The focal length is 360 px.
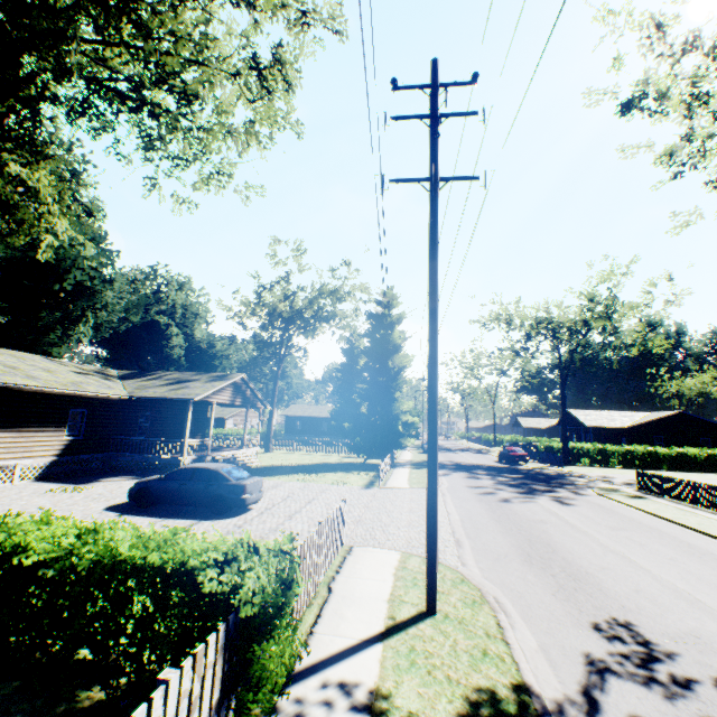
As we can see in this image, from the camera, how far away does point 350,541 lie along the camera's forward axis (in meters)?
10.5

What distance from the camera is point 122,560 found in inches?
175

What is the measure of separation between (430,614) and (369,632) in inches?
50.5

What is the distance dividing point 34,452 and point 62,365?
22.5 ft

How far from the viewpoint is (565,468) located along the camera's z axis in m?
34.9

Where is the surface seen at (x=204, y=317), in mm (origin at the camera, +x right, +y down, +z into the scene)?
(-25070, -6655, 58344)

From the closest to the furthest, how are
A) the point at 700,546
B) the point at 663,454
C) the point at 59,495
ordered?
the point at 700,546 < the point at 59,495 < the point at 663,454

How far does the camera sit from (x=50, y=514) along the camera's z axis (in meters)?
5.52

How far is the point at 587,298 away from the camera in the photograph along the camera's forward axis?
118 feet

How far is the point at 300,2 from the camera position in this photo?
1083 cm

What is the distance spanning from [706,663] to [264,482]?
18005 mm

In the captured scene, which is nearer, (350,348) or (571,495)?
(571,495)

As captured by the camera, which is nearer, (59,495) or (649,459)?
(59,495)

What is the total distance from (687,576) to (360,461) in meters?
26.5

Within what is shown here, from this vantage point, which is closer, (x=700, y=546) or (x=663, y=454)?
(x=700, y=546)

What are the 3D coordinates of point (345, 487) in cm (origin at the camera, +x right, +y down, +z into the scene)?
(-69, 696, 1930)

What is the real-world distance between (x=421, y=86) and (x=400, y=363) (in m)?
25.4

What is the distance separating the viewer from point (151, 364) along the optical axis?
2475 inches

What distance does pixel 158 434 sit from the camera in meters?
25.7

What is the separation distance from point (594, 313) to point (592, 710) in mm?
40908

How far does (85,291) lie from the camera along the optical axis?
2739cm

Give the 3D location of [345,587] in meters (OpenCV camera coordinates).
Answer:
(-0.26, 4.68, 7.32)

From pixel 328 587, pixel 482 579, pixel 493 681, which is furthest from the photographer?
pixel 482 579
